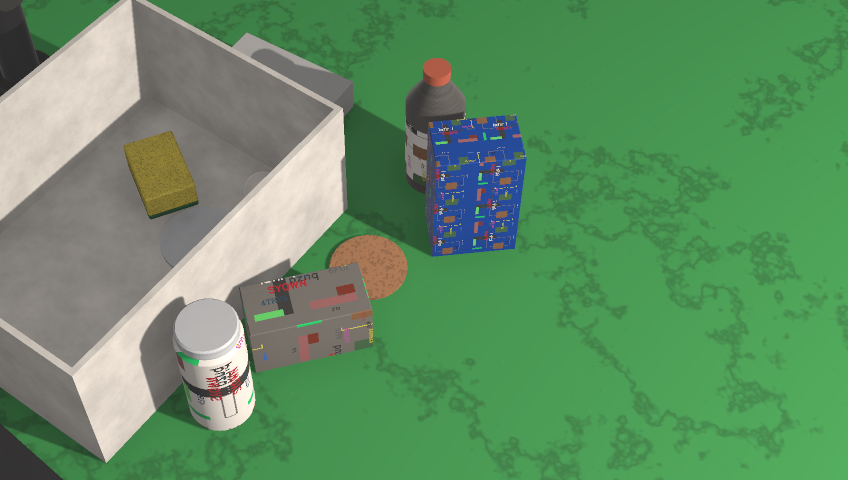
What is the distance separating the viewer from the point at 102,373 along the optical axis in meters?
1.19

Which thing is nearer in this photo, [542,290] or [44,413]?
[44,413]

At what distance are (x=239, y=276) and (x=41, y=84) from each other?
12.02 inches

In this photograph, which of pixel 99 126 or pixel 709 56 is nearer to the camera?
pixel 99 126

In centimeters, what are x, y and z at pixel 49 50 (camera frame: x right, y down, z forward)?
(-47.4, -24.0, 162.0)

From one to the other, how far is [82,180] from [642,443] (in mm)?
705

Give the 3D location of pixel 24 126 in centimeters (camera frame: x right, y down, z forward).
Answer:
(-43.4, -12.3, 138.9)

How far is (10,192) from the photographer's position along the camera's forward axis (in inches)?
56.04

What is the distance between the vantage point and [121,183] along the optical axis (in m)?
1.49

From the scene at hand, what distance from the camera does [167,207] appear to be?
57.26 inches

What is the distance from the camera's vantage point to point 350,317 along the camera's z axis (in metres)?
1.31

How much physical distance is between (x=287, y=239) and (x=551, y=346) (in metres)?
0.31

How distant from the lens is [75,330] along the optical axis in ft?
4.49

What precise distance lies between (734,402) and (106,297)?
682 mm

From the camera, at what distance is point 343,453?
129.2cm

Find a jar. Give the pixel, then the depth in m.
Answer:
(214,364), 1.198 m

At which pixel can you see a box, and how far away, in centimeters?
(307, 316), 130.3 centimeters

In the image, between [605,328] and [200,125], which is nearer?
[605,328]

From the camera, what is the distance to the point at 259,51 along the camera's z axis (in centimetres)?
156.5
